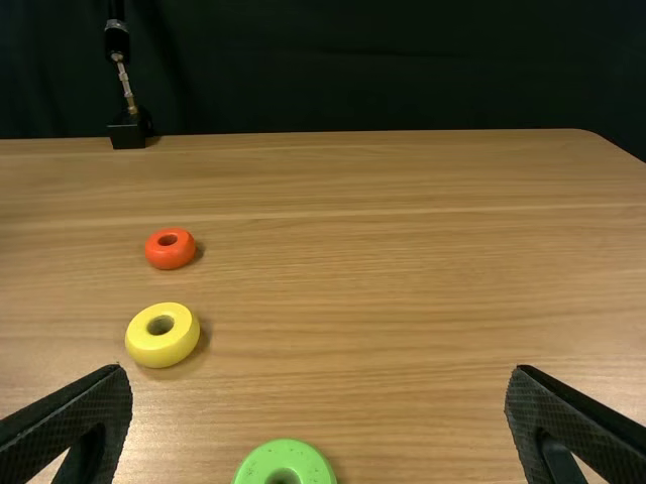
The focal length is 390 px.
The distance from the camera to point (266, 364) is 26.7 cm.
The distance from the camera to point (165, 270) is 34.5 cm.
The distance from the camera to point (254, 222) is 40.4 cm.
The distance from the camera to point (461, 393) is 24.9 cm.
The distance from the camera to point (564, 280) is 33.2 cm.
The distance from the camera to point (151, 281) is 33.3 cm.
